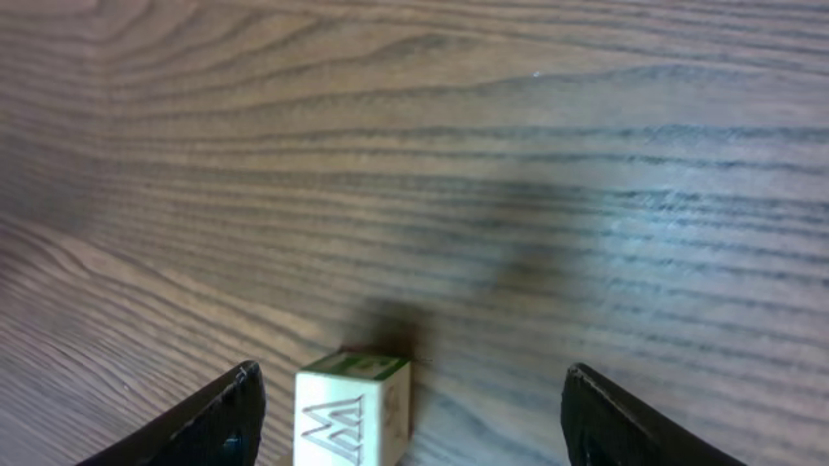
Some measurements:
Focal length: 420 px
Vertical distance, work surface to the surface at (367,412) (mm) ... 30
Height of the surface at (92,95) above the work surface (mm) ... 0
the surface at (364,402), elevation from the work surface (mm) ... 30
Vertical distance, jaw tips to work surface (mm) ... 54
